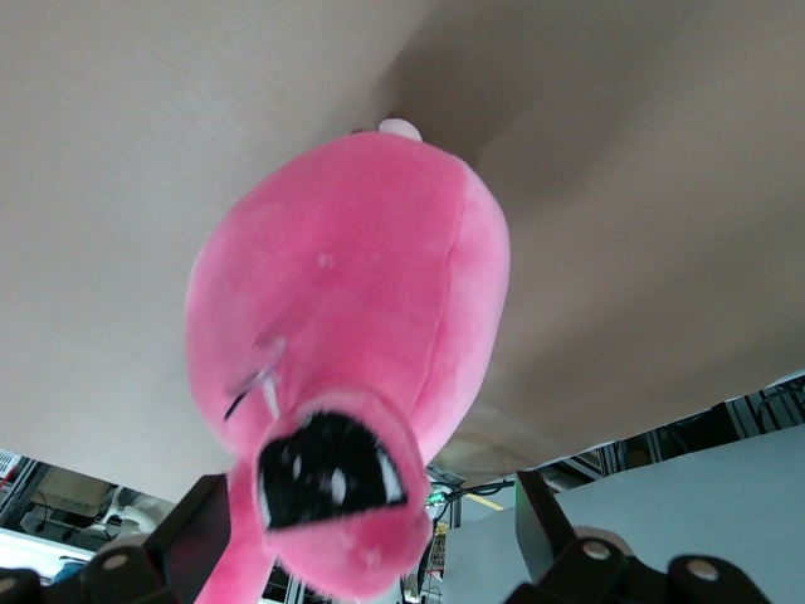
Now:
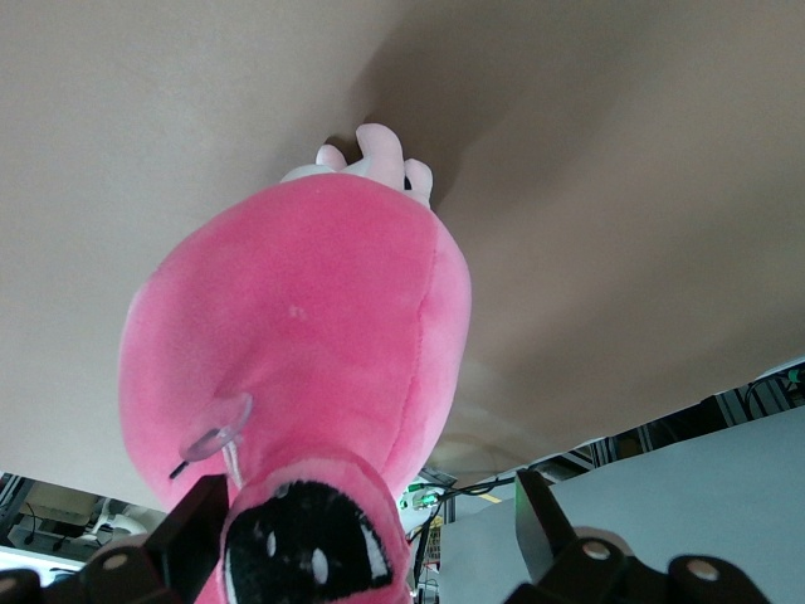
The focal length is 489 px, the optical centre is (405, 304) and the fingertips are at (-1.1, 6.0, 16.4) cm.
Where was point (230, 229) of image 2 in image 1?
[269, 189]
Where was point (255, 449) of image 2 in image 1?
[291, 388]
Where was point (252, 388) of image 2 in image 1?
[286, 333]
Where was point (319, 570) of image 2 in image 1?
[337, 491]
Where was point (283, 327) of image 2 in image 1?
[314, 276]
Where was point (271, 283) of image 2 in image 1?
[302, 236]
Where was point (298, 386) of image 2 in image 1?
[328, 331]
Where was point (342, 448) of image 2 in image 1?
[366, 384]
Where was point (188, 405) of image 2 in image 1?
[234, 352]
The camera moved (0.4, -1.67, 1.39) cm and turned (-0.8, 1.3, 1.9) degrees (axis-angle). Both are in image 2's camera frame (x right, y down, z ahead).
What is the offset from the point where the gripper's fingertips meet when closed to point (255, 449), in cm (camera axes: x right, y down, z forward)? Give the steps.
In image 1: (291, 388)
Lens distortion: small
Without the rotation = (291, 388) rotated by (0.8, -1.3, -1.9) degrees = (282, 385)
Shift in y = 385 - 449 = -64 px
Pixels from centre = 385 - 304 = 81 px
Depth = (focal length × move down - pixels from centre × move ahead) / shift = (489 × (-1.67) - 81 × 1.39) / (-64) = (-816.63 - 112.59) / (-64) = -929.22 / (-64) = 14.5 cm
Right of the camera = (x - centre x) × depth / focal length = (255 - 405) × 14.5 / 489 = -4.4 cm
Down from the camera = (y - centre y) × depth / focal length = (449 - 304) × 14.5 / 489 = 4.3 cm
From the fingertips = (right, down, depth) - fingertips = (-4.4, 4.3, 14.5) - (-1.1, 6.0, 16.4) = (-3.3, -1.7, -1.9) cm
Would the fingertips close on that exact spot? no
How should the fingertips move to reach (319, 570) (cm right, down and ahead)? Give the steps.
In image 1: (337, 491)
Lens distortion: small
Without the rotation = (337, 491) rotated by (0.8, -1.3, -1.9) degrees = (332, 486)
Shift in y = 486 - 570 = -84 px
Pixels from centre = 486 - 304 = 182 px
Depth = (focal length × move down - pixels from centre × move ahead) / shift = (489 × (-1.67) - 182 × 1.39) / (-84) = (-816.63 - 252.98) / (-84) = -1069.61 / (-84) = 12.7 cm
Right of the camera = (x - centre x) × depth / focal length = (319 - 405) × 12.7 / 489 = -2.2 cm
Down from the camera = (y - centre y) × depth / focal length = (570 - 304) × 12.7 / 489 = 6.9 cm
From the fingertips = (right, down, depth) - fingertips = (-2.2, 6.9, 12.7) - (-1.1, 6.0, 16.4) = (-1.1, 0.9, -3.7) cm
Would the fingertips close on that exact spot? maybe
